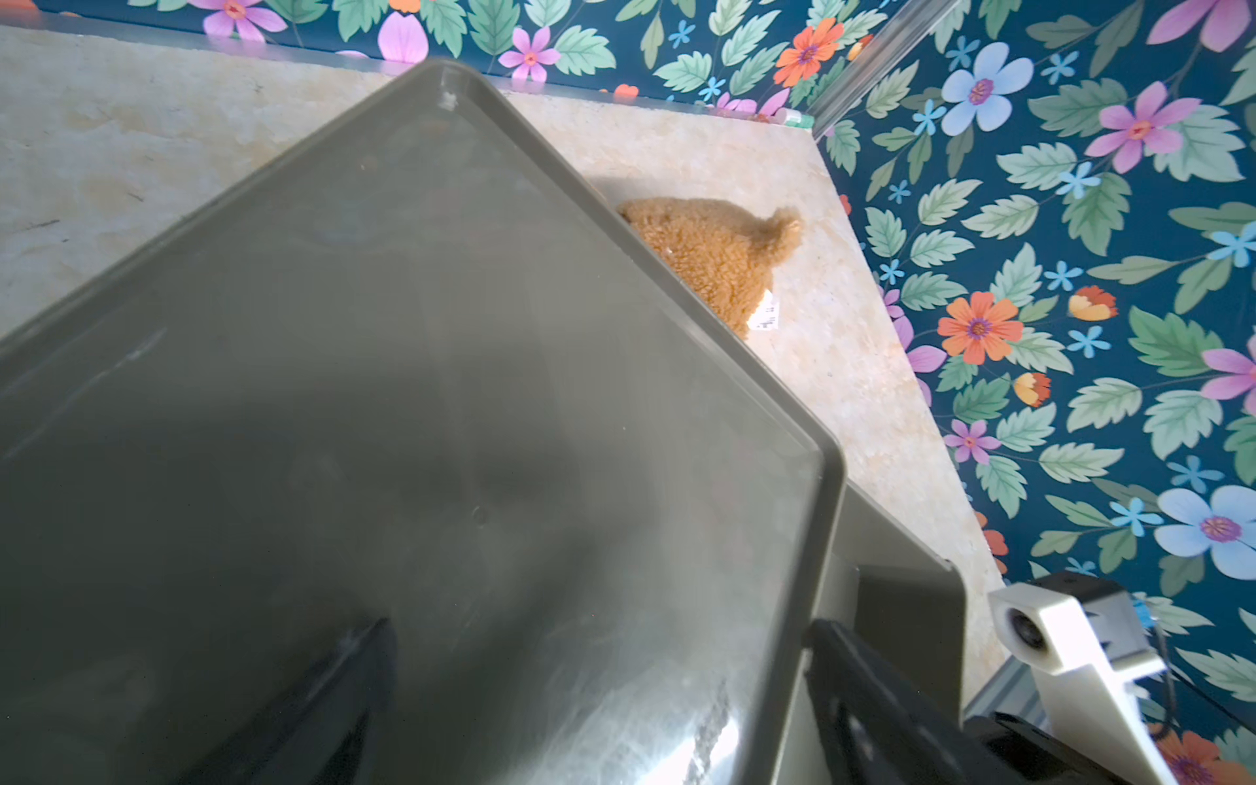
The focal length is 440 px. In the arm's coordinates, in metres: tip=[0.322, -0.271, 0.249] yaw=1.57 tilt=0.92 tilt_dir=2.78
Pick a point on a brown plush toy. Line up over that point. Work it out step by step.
Brown plush toy: at (721, 249)
Where the gripper would land: (575, 633)
Gap right in the picture ≈ 0.127 m
Gap up in the picture ≈ 0.206 m
Picture right, in the arm's axes = (cos(yaw), sin(yaw)) = (cos(1.57), sin(1.57)) = (0.001, 1.000)
Picture up, in the arm's axes = (-sin(yaw), cos(yaw)) = (-1.000, 0.001)
Move = gap right * picture right + gap up * picture up = 0.127 * (0.001, 1.000) + 0.206 * (-1.000, 0.001) = (-0.206, 0.127) m
Goal = tip + move = (0.322, -0.271) + (-0.206, 0.127) = (0.116, -0.144) m
Distance to move = sqrt((-0.206)^2 + 0.127^2) = 0.242 m
Lined up before moving (within 0.02 m)? 0.242 >= 0.02, so no
